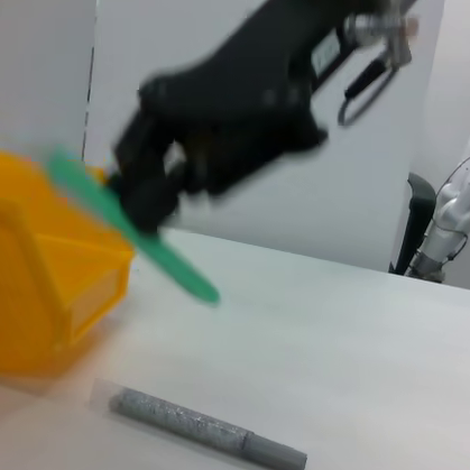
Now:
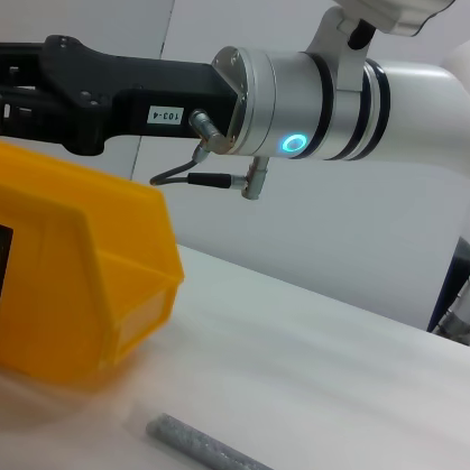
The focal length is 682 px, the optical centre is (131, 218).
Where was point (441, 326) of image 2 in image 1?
[412, 268]
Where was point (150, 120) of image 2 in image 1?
moved
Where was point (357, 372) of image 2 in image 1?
[318, 321]
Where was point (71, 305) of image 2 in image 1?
[18, 294]
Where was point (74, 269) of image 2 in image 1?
[16, 258]
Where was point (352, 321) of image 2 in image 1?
[313, 272]
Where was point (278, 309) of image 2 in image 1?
[239, 270]
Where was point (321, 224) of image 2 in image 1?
[273, 182]
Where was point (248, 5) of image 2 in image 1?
out of view
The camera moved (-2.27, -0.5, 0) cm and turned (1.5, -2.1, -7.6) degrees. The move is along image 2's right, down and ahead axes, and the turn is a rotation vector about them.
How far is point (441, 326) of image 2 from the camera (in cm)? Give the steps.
In image 1: (412, 268)
Lens distortion: small
With the camera's turn undone = (412, 268) rotated by (-1.5, 2.1, 7.6) degrees = (432, 326)
Parallax in x = 432 - 441 = -9 px, too small to triangulate
Estimated depth ≈ 192.8 cm
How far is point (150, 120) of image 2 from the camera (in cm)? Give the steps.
In image 1: it moved, so can't triangulate
Estimated depth ≈ 36.3 cm
